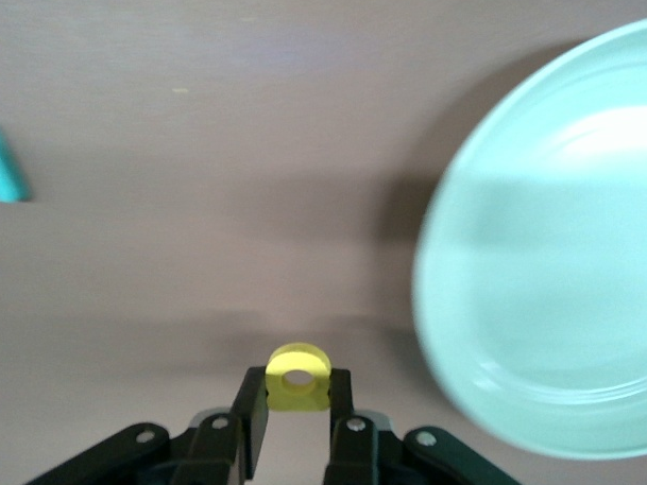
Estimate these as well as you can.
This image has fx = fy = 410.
> For this image, determine the depth of the point at (x=482, y=319).
7.8 in
> Distance of the point at (x=65, y=435) from the lens?
8.6 in
> Find the green plate. Give the pixel, then the depth in inches. Answer 'n/a' if you can't see it.
(x=548, y=254), 7.5 in
